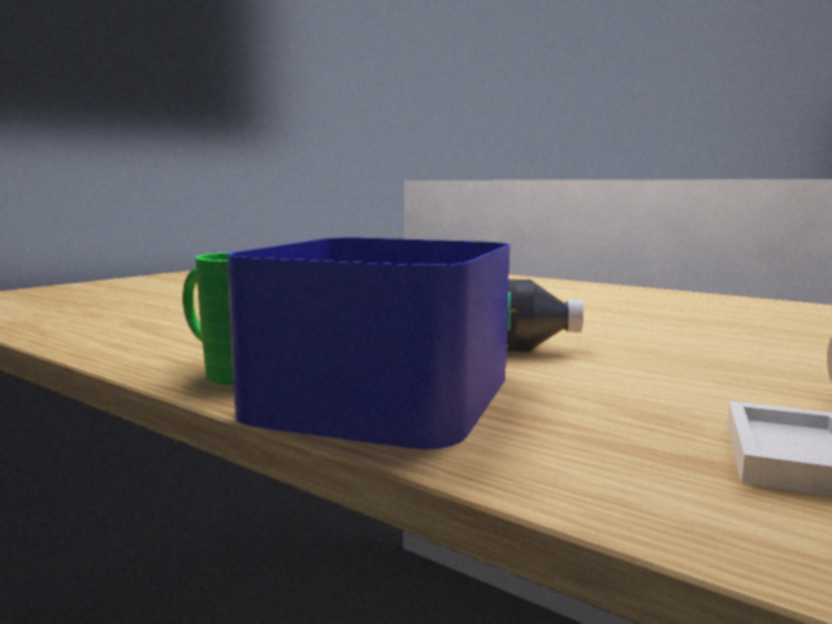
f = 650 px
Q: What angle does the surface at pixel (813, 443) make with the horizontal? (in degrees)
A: 0 degrees
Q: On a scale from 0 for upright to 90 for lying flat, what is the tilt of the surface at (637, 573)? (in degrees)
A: 0 degrees
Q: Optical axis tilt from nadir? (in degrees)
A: 79 degrees
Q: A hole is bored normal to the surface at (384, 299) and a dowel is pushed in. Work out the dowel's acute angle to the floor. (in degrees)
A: 0 degrees
